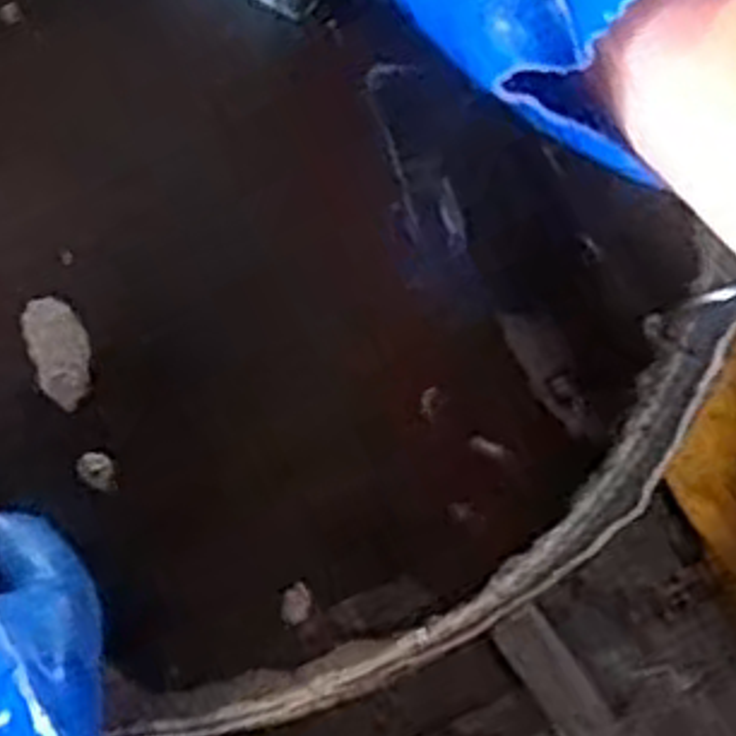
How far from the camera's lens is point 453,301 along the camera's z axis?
2.219 ft

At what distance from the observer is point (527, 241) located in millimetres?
716

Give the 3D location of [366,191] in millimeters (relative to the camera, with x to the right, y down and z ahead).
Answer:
(-1, -84, 653)

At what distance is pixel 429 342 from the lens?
67.7 cm

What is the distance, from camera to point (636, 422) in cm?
56.3

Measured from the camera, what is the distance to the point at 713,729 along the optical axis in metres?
0.831

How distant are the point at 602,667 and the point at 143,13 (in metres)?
0.459

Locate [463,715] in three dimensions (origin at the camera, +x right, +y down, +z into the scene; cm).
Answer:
(5.2, 19.6, 83.3)

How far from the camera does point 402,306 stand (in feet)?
2.200

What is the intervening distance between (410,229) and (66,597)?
0.270 meters

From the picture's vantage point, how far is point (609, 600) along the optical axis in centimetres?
83.5

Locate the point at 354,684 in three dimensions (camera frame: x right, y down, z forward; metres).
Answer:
(-0.006, 0.117, 0.542)

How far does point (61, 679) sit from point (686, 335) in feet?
0.918

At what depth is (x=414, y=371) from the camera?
67.6 cm

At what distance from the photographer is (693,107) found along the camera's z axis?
40.9cm
